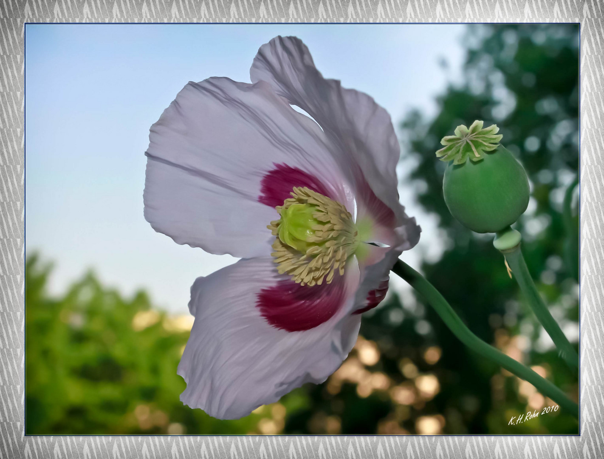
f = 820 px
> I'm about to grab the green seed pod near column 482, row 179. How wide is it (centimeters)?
3.0 centimeters
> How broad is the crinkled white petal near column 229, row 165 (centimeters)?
6.2 centimeters
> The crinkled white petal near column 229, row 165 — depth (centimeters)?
27.0 centimeters
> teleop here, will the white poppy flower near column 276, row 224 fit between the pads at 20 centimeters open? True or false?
True
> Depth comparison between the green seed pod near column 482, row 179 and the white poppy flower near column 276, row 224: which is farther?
The white poppy flower
